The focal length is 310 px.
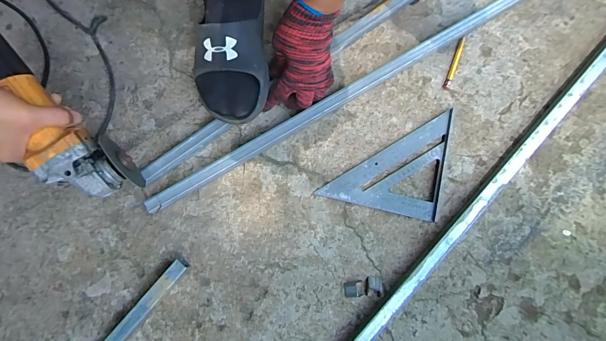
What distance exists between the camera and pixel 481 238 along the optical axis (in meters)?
0.457

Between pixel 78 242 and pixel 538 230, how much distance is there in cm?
67.7

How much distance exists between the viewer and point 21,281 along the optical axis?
44.8cm

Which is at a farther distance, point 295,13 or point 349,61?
point 349,61

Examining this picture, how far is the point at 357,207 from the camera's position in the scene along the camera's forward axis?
1.536 ft

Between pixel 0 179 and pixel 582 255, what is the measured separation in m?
0.875

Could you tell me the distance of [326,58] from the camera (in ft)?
1.502

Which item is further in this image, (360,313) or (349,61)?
(349,61)

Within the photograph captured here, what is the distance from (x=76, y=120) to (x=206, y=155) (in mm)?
169

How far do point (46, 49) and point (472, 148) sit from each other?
715 millimetres

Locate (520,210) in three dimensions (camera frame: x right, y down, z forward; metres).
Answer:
(0.325, 0.060, 0.465)

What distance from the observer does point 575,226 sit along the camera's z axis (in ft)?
1.506

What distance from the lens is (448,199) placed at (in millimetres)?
468

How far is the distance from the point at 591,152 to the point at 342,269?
424 mm

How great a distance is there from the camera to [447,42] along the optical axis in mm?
505

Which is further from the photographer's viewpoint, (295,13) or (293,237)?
(293,237)

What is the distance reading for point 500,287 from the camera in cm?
44.2

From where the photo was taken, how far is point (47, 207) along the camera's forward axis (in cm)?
47.1

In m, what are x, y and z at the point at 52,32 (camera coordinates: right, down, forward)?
(-0.424, -0.233, 0.527)

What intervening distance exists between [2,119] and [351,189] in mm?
426

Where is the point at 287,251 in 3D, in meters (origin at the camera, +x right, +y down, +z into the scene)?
(-0.023, 0.119, 0.456)
